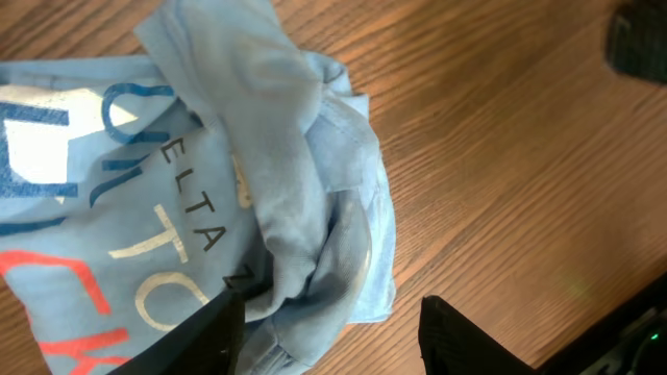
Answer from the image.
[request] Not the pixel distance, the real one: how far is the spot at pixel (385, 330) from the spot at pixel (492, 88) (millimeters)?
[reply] 207 mm.
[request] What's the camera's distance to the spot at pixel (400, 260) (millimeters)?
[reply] 263 mm.
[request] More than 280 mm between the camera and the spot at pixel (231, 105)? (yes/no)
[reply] No.
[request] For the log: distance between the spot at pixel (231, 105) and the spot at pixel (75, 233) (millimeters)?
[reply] 98 mm.
